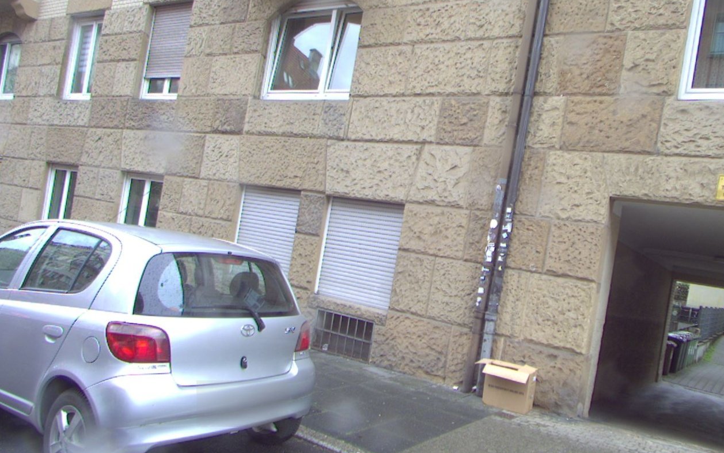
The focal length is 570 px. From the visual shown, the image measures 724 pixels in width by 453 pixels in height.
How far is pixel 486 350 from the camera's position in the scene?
21.1 ft

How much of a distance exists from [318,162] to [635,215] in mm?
4495

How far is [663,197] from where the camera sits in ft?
18.3

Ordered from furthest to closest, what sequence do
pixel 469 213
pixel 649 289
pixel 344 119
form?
pixel 649 289
pixel 344 119
pixel 469 213

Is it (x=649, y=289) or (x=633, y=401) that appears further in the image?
(x=649, y=289)

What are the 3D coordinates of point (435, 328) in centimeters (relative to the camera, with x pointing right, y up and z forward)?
(92, -123, 700)

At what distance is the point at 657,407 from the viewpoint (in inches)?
372

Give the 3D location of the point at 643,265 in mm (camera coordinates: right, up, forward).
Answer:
(5471, -717, 10476)

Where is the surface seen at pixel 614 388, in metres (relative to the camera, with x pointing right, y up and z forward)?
(4.56, -2.82, 9.67)

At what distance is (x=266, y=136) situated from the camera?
30.8 ft

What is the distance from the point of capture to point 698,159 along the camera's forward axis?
5.44 m

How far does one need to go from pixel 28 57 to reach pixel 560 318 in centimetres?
1404

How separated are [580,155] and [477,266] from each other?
173 cm

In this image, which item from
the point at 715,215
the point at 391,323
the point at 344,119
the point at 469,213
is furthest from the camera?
the point at 344,119

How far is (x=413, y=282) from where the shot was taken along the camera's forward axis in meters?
7.31

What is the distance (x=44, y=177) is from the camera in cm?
1361

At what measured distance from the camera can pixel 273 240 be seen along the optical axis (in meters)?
9.15

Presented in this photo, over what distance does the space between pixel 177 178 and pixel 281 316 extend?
24.0 feet

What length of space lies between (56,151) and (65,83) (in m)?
1.54

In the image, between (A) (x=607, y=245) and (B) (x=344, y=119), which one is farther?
(B) (x=344, y=119)

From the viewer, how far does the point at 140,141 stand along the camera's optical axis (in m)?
11.5

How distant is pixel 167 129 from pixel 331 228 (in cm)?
436

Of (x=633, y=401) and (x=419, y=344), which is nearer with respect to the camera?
(x=419, y=344)
